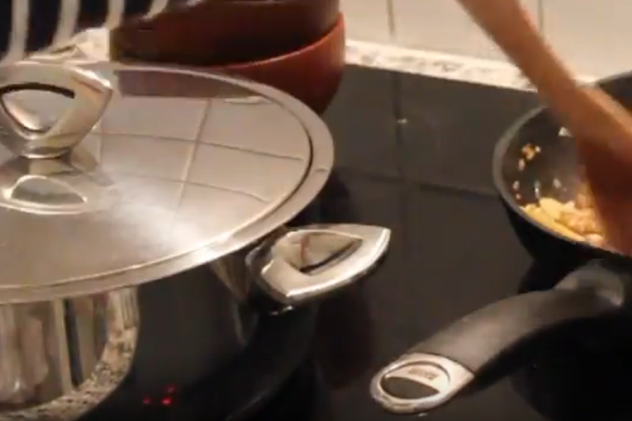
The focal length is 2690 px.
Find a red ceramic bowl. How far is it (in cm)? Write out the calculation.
Pixel: (231, 30)
Edge pixels: (116, 47), (338, 13)
Size in the image = sqrt((338 - 116)**2 + (47 - 13)**2) = 225 px
True size ~ 12.6 cm
Distance = focal length * true size / size in the image = 2690 * 12.6 / 225 = 150.6 cm
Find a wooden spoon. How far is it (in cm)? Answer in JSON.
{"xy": [571, 101], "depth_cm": 139.5}
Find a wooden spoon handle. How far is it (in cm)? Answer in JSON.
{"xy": [499, 12], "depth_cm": 136.5}
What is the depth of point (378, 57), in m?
1.702
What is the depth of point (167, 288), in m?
1.232
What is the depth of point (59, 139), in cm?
131.3
